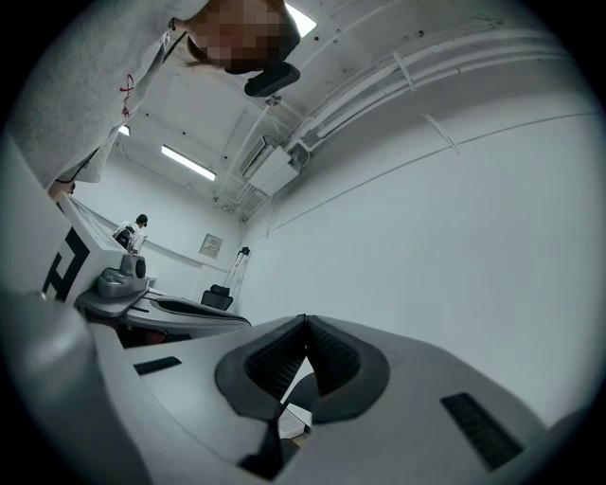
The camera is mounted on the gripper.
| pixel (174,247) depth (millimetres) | 2822 |
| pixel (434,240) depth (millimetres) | 681 |
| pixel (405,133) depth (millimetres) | 1051 |
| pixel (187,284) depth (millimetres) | 2923 |
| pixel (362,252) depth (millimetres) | 1041 |
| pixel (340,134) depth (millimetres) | 1941 |
